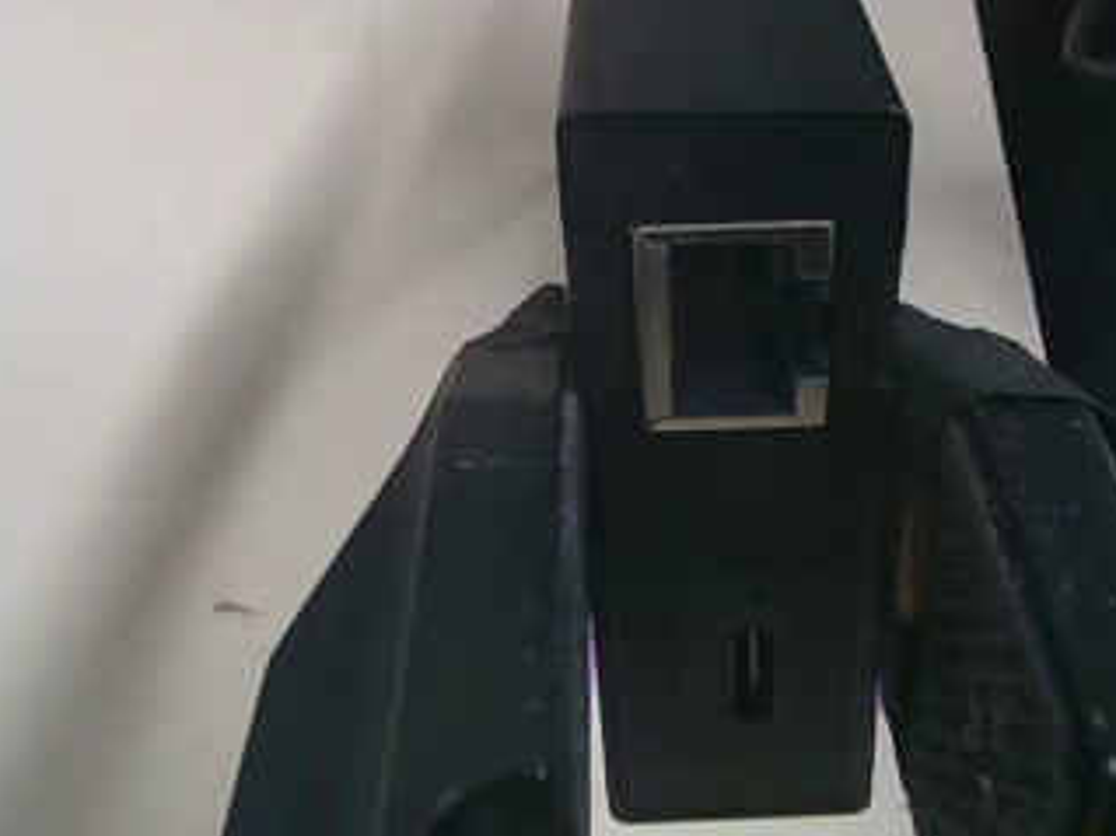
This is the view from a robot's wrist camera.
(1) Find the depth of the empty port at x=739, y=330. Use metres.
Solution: 0.081 m
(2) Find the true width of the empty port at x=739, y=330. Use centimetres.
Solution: 1.1 cm
